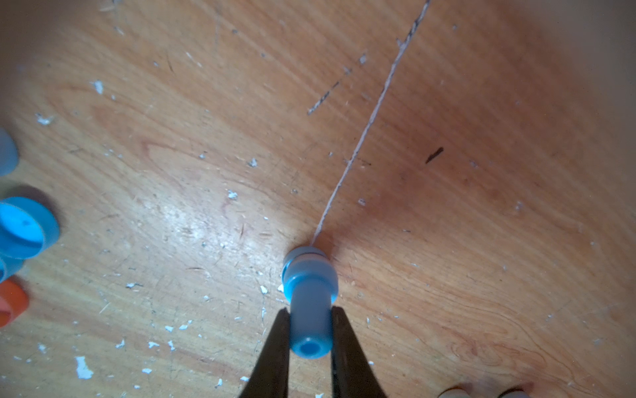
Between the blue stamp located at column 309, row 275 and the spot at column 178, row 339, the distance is 9.9 cm.
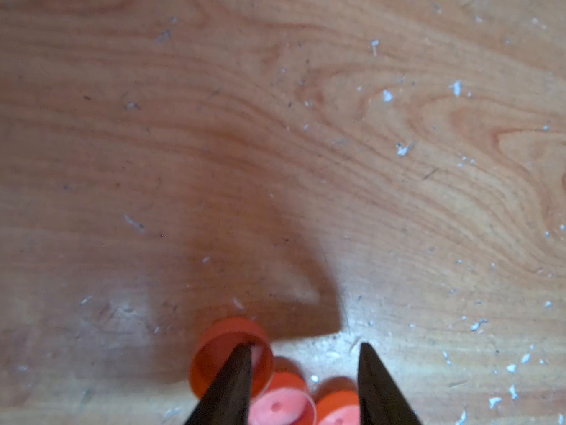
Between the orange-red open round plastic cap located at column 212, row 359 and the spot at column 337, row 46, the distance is 10.3 cm.
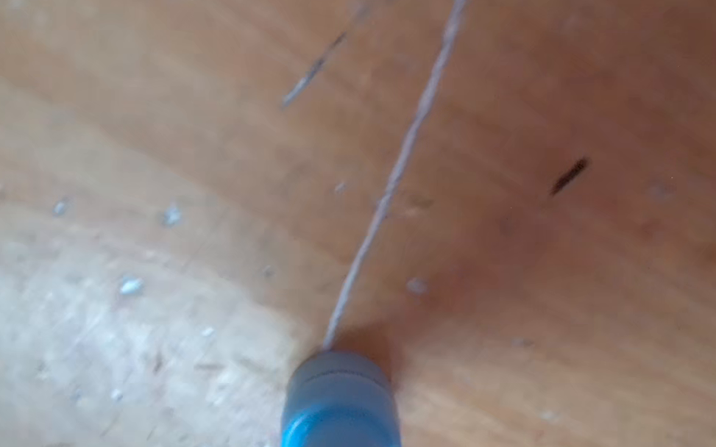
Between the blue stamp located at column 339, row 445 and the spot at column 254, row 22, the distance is 7.7 cm.
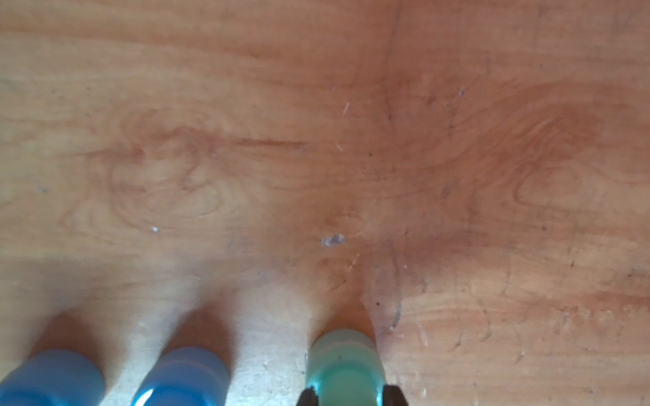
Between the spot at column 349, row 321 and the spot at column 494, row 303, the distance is 5.3 cm.
